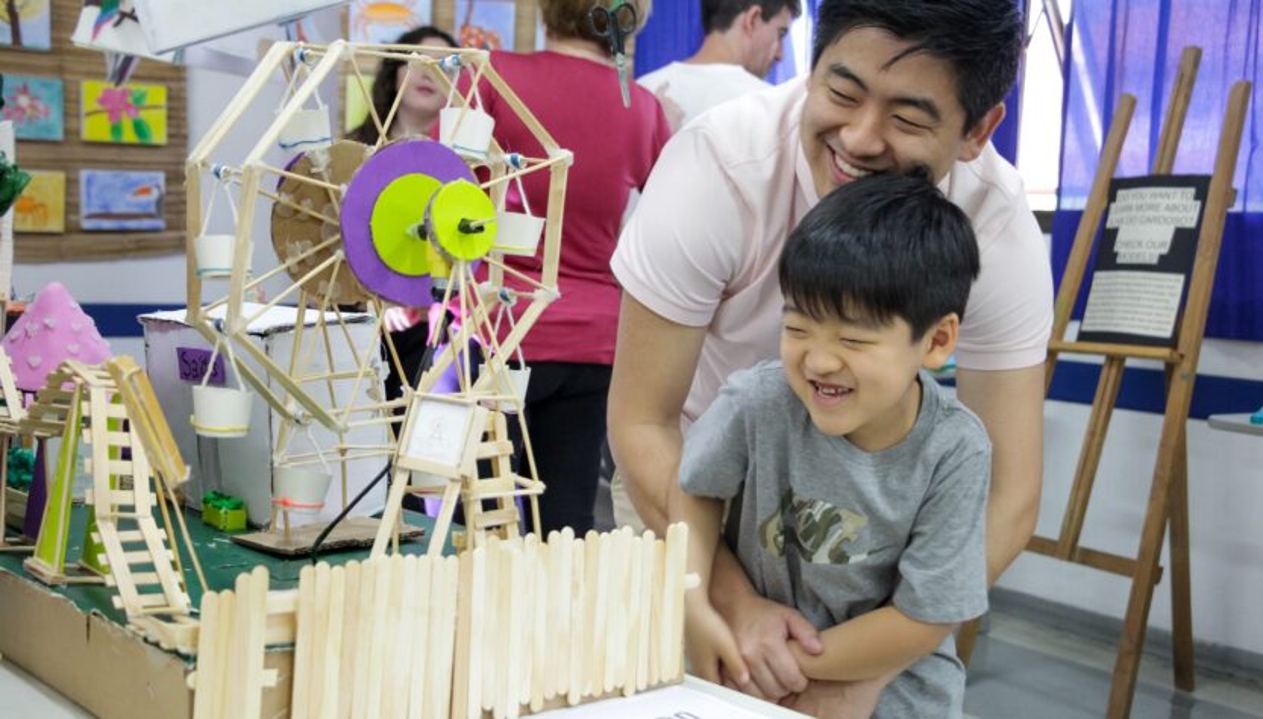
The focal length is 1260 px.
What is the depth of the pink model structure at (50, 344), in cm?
129.2
